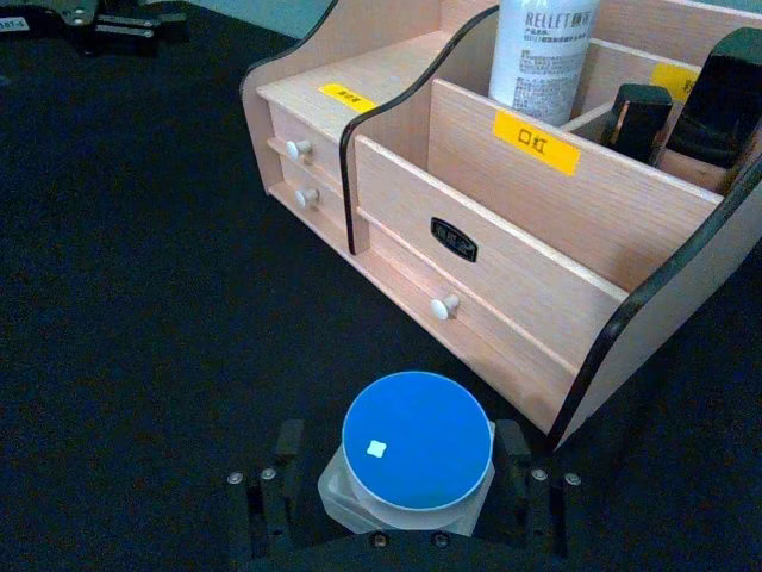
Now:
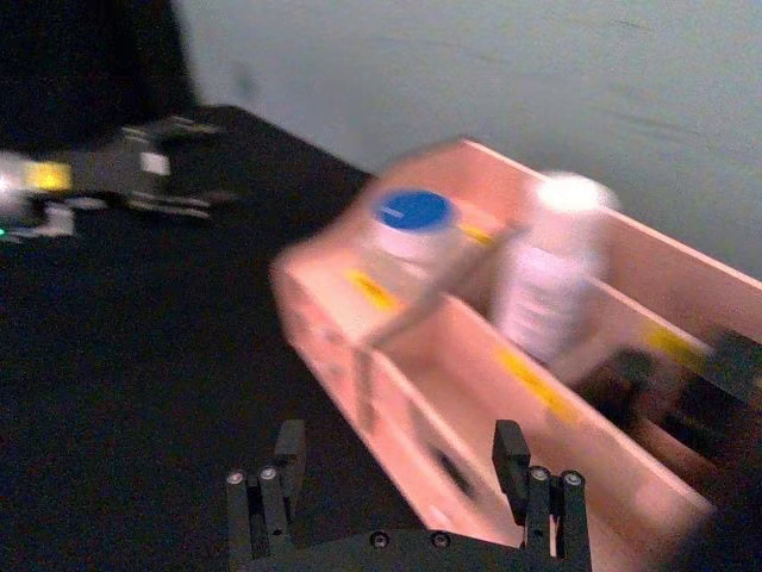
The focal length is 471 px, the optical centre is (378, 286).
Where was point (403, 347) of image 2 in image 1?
[386, 140]
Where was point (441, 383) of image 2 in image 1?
hidden
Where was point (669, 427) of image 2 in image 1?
[689, 147]
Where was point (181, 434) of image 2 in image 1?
[148, 275]
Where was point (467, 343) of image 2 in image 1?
[458, 131]
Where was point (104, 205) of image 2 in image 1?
[33, 27]
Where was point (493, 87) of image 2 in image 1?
out of view
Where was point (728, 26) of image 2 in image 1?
out of view
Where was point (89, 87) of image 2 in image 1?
out of view
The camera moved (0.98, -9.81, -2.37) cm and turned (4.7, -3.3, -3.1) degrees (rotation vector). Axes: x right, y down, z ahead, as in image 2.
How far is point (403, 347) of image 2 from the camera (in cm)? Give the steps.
Match in image 1: (386, 140)
Lens distortion: small
Corrected for the turn = (386, 140) rotated by (-4.7, 3.3, 3.1) degrees = (419, 182)
Disparity in y = 182 - 347 = -165 px
Pixels from centre = 182 - 286 = -104 px
Depth = (focal length × move down - pixels from centre × move ahead) / disparity = (471 × (-9.81) - (-104) × (-2.37)) / (-165) = (-4620.51 - 246.48) / (-165) = -4866.99 / (-165) = 29.5 cm
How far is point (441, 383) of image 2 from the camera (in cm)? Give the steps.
Match in image 1: hidden, so can't triangulate
Estimated depth ≈ 31.5 cm
